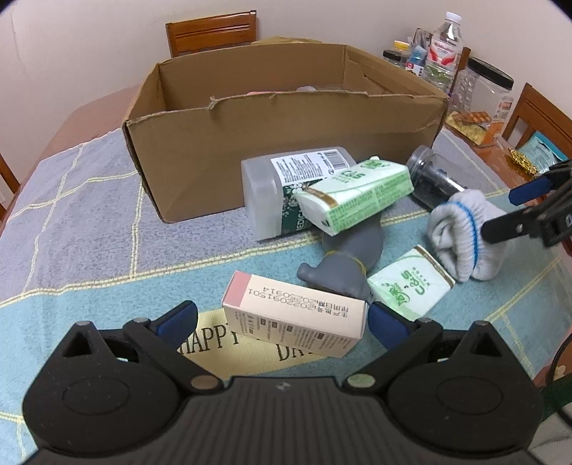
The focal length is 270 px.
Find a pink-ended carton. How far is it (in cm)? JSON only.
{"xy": [293, 318], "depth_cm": 13.5}
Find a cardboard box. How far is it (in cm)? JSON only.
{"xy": [284, 147], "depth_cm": 19.4}
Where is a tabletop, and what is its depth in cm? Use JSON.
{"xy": [89, 214], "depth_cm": 23.4}
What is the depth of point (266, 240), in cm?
21.7
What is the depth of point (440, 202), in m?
0.213
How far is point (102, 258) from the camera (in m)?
0.202
